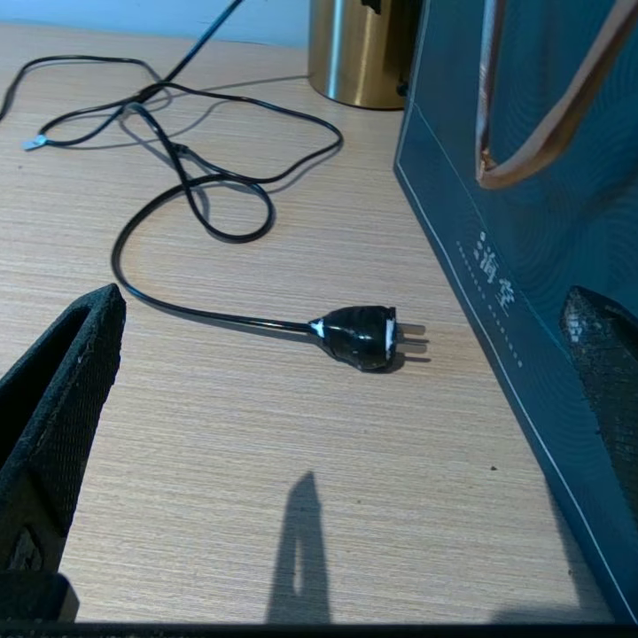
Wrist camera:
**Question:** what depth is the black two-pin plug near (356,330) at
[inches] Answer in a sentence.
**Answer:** From the lens, the black two-pin plug near (356,330) is about 11.5 inches away.

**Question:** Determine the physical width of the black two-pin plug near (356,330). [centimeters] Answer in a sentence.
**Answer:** Edge to edge, the black two-pin plug near (356,330) spans 4.1 centimeters.

